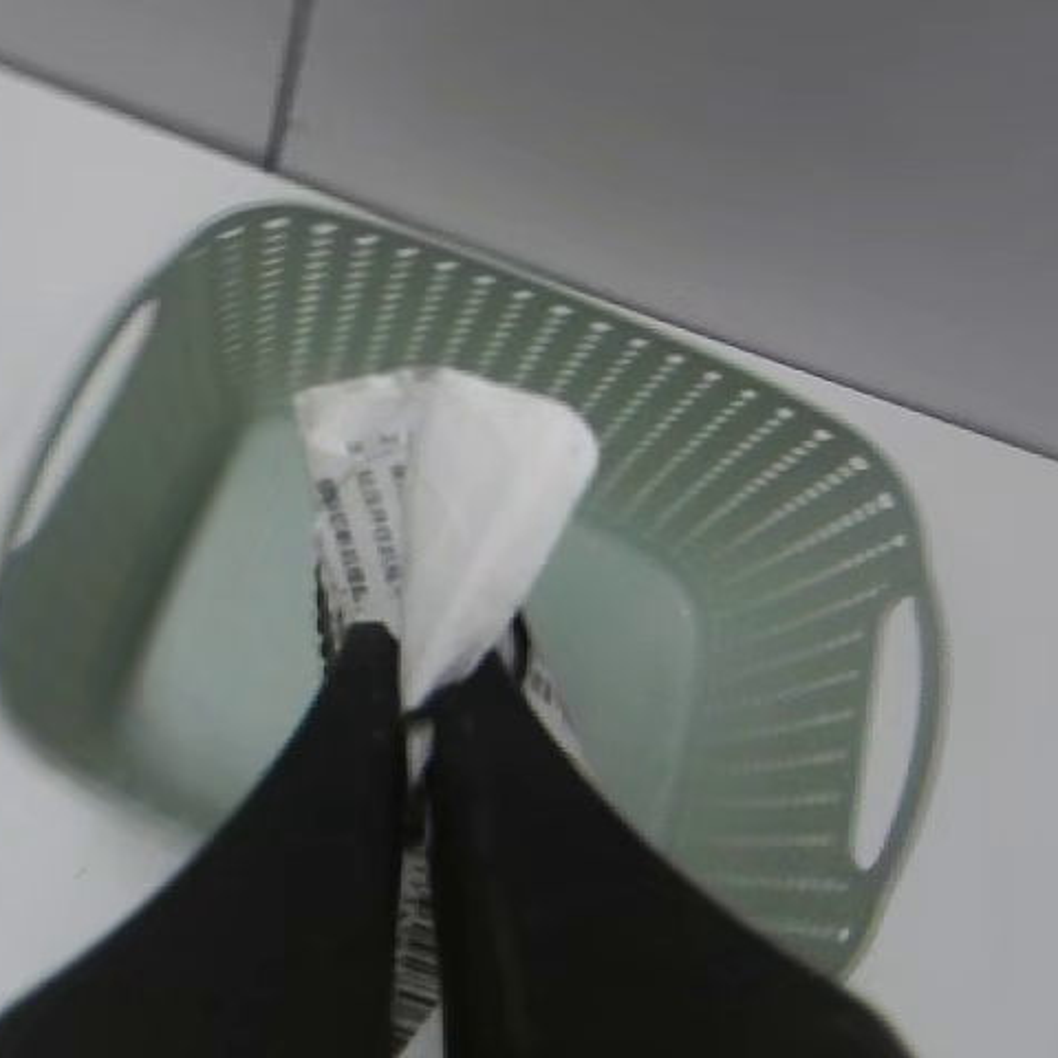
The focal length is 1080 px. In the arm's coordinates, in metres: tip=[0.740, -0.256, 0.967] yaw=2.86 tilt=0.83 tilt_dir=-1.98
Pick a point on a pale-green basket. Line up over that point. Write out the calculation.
Pale-green basket: pixel (757, 422)
Spot straight below the gripper: (311, 844)
Error right in the picture ≈ 0.107 m
Error up in the picture ≈ 0.099 m
Picture right, in the arm's axes = (cos(yaw), sin(yaw)) = (cos(2.86), sin(2.86)) = (-0.961, 0.278)
Picture up, in the arm's axes = (-sin(yaw), cos(yaw)) = (-0.278, -0.961)
Move = error right * picture right + error up * picture up = 0.107 * (-0.961, 0.278) + 0.099 * (-0.278, -0.961) = (-0.130, -0.065) m
New position = tip + move = (0.740, -0.256) + (-0.130, -0.065) = (0.610, -0.321) m
Length of the move = sqrt((-0.130)^2 + (-0.065)^2) = 0.145 m
Lined up already (within 0.02 m)? 0.145 >= 0.02, so no
